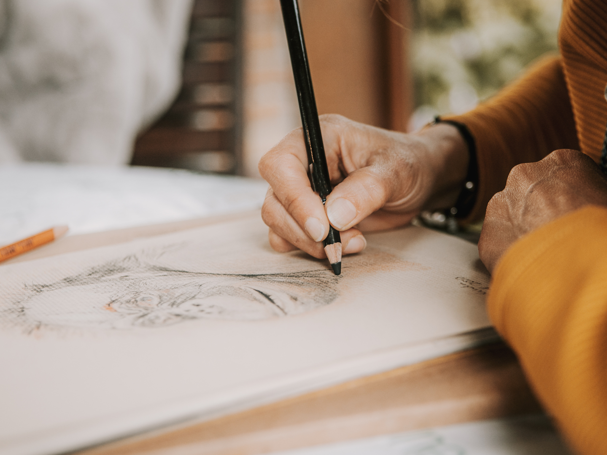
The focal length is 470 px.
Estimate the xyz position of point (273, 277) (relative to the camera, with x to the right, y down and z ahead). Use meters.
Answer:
(-0.02, 0.04, 0.36)

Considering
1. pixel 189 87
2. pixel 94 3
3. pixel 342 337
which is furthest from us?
pixel 189 87

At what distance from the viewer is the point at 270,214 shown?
0.43 metres

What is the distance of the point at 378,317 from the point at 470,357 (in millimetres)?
54

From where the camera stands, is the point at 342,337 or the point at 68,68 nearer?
the point at 342,337

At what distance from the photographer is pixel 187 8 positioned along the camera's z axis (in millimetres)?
1332

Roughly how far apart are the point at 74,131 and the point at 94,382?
3.82 feet

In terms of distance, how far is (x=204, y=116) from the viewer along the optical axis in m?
1.41

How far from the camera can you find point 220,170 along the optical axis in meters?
1.46

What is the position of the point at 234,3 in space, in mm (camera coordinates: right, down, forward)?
(-200, -650, 1382)

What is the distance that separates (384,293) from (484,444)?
0.38 feet

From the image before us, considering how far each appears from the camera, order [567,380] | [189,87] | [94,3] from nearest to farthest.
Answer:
1. [567,380]
2. [94,3]
3. [189,87]

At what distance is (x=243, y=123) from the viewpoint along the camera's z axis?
145 cm

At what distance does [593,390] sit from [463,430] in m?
0.06

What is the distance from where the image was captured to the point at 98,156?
1.28 metres

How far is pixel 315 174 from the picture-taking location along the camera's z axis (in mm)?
413

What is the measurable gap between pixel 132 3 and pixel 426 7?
1.32 m

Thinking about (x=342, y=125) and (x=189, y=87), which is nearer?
(x=342, y=125)

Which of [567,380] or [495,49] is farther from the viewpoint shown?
[495,49]

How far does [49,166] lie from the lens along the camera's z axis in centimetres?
94

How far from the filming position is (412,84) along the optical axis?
1.77m

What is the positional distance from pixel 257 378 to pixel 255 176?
1.32 meters

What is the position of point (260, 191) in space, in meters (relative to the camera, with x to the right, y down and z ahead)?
(-0.07, -0.06, 0.77)
